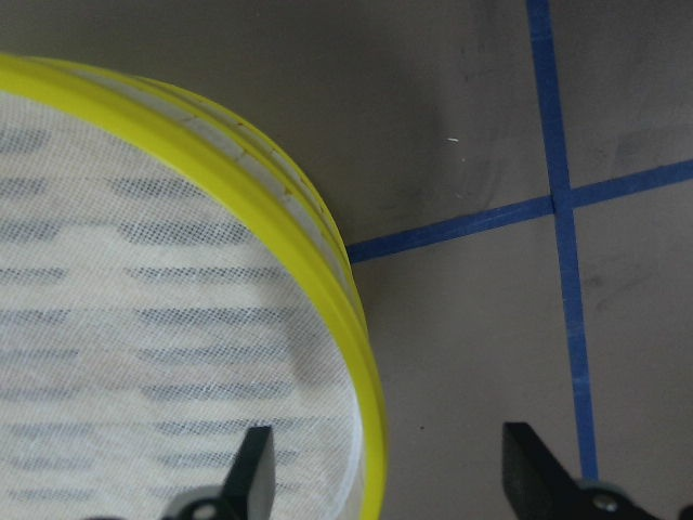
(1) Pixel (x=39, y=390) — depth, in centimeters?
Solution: ~16.7cm
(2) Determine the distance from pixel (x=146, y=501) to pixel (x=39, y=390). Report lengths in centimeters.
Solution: ~5.5cm
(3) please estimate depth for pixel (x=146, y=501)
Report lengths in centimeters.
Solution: ~18.0cm
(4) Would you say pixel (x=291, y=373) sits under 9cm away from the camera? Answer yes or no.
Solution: No
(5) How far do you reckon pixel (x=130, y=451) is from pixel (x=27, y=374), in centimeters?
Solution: ~4.3cm
